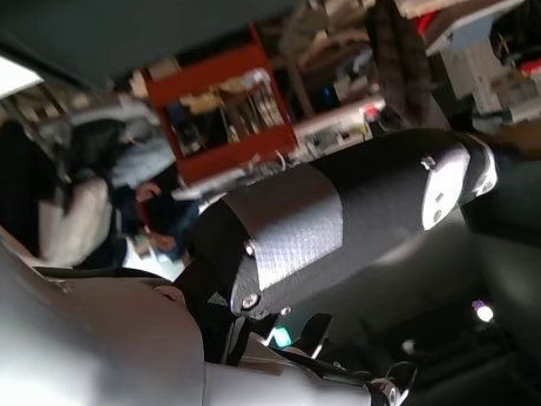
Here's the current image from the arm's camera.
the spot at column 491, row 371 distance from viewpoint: 5.3 m.
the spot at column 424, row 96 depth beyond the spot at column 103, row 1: 1.8 m.
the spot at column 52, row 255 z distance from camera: 1.8 m.
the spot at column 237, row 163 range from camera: 1.6 m.
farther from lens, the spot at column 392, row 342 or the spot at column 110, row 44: The spot at column 392, row 342.
